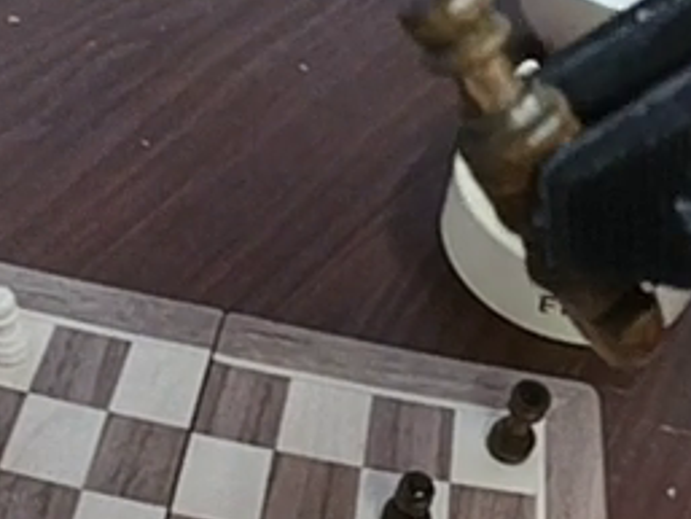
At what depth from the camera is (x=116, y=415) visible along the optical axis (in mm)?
300

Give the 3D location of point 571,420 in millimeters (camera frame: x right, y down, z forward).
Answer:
(81, 59, 320)

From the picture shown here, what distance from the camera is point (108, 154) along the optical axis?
0.42m

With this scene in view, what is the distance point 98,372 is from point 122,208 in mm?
111

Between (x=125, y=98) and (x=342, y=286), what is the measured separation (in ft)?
0.53

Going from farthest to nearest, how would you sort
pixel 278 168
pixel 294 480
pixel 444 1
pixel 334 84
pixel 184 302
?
pixel 334 84 > pixel 278 168 > pixel 184 302 > pixel 294 480 > pixel 444 1

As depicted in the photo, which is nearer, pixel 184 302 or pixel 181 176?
pixel 184 302

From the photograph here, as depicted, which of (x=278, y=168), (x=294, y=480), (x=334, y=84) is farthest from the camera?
(x=334, y=84)

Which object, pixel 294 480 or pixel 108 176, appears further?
pixel 108 176

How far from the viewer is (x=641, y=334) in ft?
0.40

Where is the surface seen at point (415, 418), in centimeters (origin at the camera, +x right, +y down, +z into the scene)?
(2.4, 5.5, 31.4)

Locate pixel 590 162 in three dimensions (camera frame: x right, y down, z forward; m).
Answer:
(0.028, -0.011, 0.101)

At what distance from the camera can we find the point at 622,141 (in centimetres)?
10.0

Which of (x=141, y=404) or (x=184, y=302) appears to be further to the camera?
(x=184, y=302)

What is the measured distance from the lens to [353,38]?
0.52 meters

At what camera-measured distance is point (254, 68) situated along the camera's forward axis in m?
0.49

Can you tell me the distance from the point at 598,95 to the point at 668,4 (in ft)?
0.05

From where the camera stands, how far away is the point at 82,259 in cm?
37.8

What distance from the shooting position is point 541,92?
0.11 m

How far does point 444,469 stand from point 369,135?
0.21m

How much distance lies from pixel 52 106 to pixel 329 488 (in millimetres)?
258

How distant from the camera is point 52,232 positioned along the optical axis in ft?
1.27
